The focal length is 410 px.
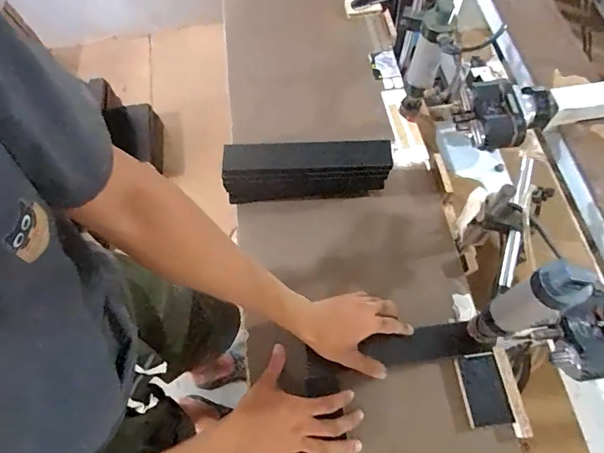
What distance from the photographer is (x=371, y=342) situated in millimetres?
685

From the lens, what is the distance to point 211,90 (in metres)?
2.15

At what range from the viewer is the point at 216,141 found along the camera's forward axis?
7.451 ft

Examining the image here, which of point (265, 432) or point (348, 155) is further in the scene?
point (348, 155)

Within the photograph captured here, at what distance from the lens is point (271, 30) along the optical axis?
974 millimetres

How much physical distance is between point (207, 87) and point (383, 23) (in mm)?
1428

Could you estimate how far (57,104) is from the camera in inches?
12.96

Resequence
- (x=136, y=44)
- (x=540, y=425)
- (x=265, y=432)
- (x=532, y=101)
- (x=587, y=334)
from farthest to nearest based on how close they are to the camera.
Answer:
(x=136, y=44), (x=540, y=425), (x=532, y=101), (x=587, y=334), (x=265, y=432)

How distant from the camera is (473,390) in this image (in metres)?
0.62

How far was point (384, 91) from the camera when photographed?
0.86m

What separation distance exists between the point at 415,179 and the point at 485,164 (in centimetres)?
19.9

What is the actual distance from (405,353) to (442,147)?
1.487ft

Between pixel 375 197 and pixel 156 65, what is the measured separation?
1.85m

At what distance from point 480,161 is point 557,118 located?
6.67 inches

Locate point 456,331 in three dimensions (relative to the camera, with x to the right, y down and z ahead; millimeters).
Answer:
(245, 166, 656)

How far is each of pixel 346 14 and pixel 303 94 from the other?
0.25m

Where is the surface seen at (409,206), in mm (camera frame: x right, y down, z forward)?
(198, -37, 755)

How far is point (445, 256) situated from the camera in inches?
28.02

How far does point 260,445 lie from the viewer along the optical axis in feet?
1.80

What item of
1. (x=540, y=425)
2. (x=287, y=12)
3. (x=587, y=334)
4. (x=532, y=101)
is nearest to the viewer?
(x=587, y=334)

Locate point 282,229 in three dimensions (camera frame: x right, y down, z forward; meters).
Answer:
(-0.036, 0.005, 0.771)

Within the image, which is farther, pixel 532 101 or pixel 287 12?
pixel 287 12

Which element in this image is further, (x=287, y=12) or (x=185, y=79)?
(x=185, y=79)
